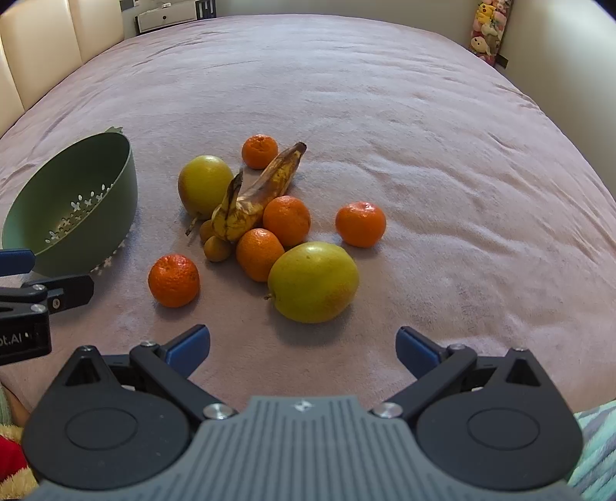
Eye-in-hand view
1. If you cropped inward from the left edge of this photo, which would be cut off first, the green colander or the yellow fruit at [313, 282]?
the green colander
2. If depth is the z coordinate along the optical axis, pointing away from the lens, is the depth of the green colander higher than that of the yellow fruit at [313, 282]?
yes
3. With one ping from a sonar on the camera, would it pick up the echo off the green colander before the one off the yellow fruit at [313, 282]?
no
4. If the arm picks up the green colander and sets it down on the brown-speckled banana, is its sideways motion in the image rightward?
yes
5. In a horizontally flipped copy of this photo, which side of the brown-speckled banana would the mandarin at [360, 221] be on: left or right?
left
